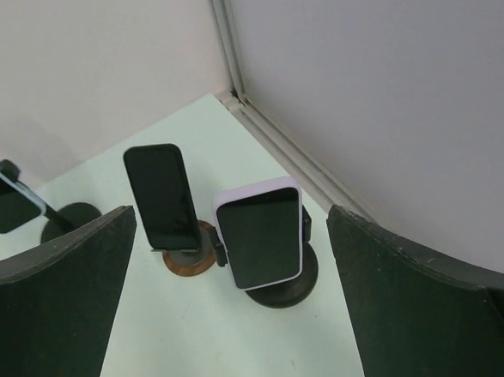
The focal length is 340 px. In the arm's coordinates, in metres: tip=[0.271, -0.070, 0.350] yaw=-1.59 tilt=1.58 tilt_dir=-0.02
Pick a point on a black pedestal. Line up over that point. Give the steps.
Black pedestal: at (285, 294)
Where the gripper would land: (297, 364)
Offset right in the image ≈ -0.005 m
Offset up in the image ≈ 0.080 m
Image right, in the arm's axes = (cos(yaw), sin(yaw)) = (cos(-1.59), sin(-1.59)) = (-0.019, -1.000)
Image up, in the arm's axes = (-sin(yaw), cos(yaw)) = (1.000, -0.019)
Move = offset right × image right + offset up × image up = -0.005 × (-0.019, -1.000) + 0.080 × (1.000, -0.019) = (0.080, 0.003) m
Target = tip + move = (0.271, -0.070) + (0.080, 0.003) = (0.351, -0.067) m
Distance to move = √(0.080² + 0.003²) = 0.080 m
Lined up to begin with (within 0.02 m)? 0.080 ≥ 0.02, so no
